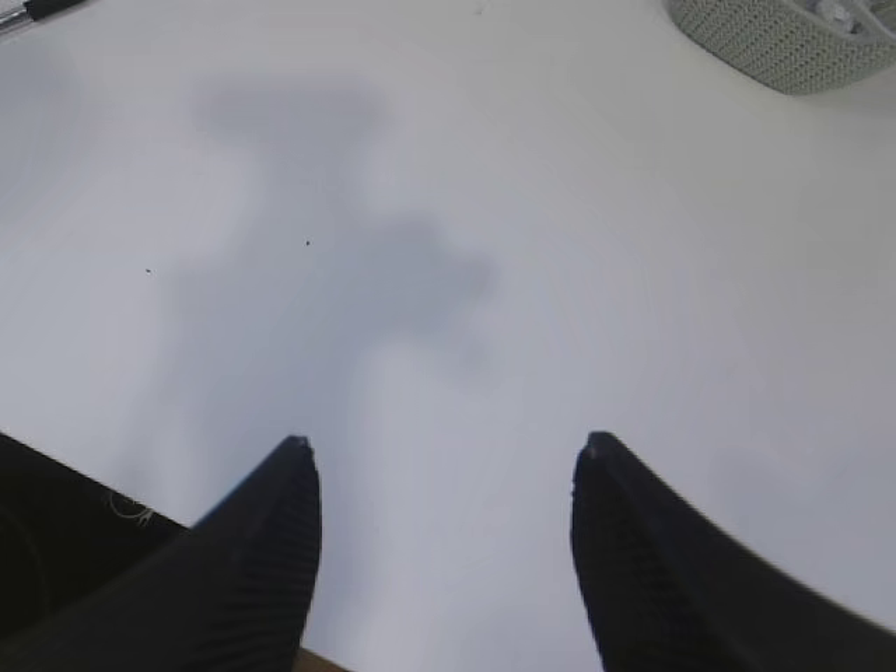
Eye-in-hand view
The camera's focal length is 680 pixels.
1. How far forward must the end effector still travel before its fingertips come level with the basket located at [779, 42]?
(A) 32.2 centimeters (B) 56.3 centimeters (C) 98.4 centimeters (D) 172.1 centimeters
(A) 32.2 centimeters
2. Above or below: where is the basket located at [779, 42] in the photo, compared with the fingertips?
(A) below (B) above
(B) above
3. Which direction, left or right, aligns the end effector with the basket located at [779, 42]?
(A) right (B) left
(A) right
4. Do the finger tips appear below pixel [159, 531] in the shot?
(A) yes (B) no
(B) no
